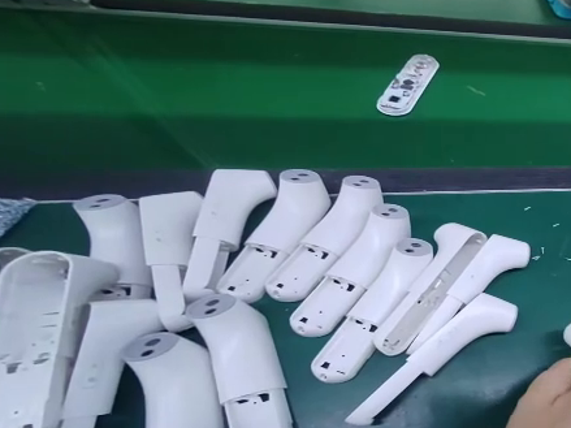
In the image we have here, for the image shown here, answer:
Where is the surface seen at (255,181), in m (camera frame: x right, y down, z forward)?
(-0.020, -0.033, 0.396)

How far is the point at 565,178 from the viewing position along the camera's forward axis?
1.135 ft

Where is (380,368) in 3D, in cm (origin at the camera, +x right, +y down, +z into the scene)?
(5.0, 14.0, 28.7)

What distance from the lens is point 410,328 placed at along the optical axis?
0.28 metres

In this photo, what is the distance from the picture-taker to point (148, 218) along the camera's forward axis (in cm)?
38.3

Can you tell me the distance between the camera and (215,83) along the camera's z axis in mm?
766

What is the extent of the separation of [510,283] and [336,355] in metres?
0.15

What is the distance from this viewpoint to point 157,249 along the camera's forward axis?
1.190ft

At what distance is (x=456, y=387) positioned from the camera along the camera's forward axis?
0.26m

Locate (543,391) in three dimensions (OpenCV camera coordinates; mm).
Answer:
(113, 117, 169)

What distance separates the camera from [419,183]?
392 millimetres

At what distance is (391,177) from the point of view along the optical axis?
409 mm

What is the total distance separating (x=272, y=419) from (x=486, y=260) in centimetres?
19.4

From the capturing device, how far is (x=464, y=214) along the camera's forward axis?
1.167 feet
